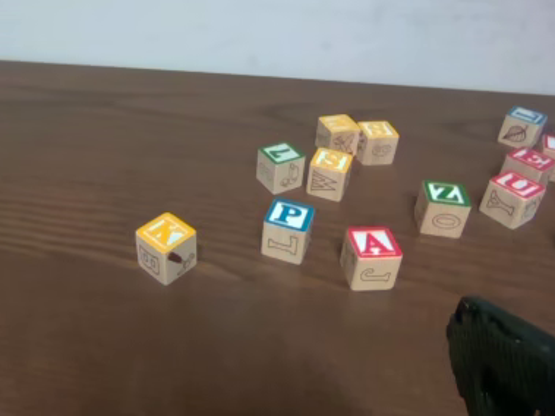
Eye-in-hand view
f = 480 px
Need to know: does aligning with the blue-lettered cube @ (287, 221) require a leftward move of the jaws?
no
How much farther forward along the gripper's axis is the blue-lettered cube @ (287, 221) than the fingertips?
203 millimeters
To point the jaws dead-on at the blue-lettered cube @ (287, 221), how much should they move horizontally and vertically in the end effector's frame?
52 millimeters right, 112 millimeters down
